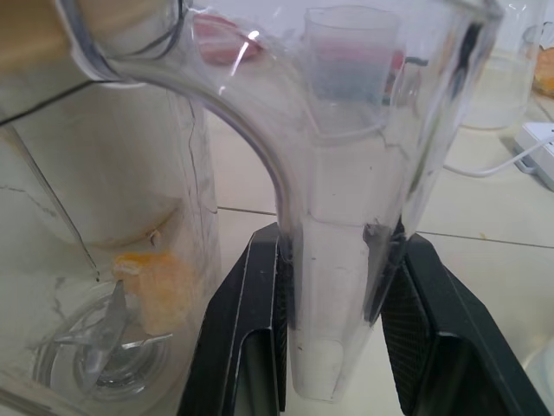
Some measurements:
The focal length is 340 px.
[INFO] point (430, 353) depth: 59 millimeters.
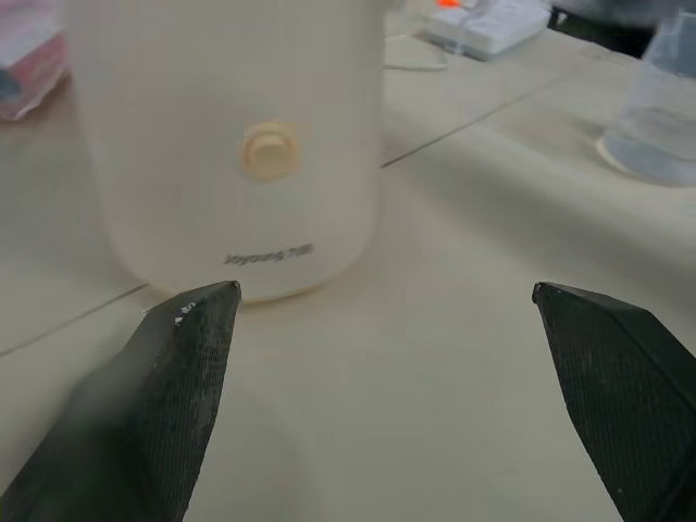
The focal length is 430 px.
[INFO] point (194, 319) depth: 74 millimeters.
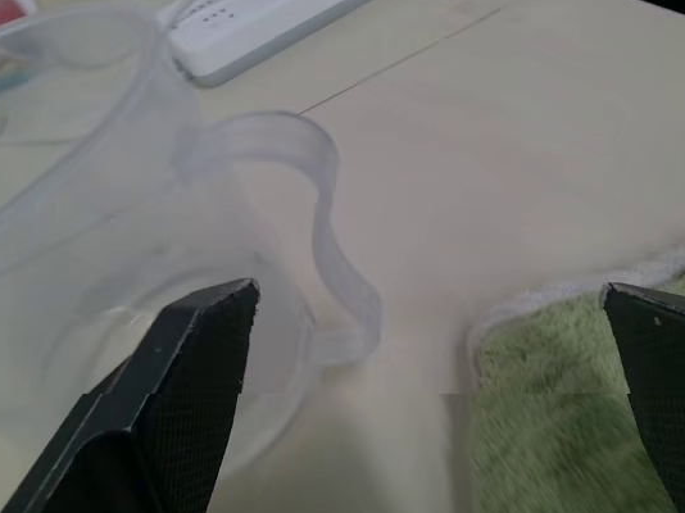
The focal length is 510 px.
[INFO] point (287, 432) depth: 147 millimeters.
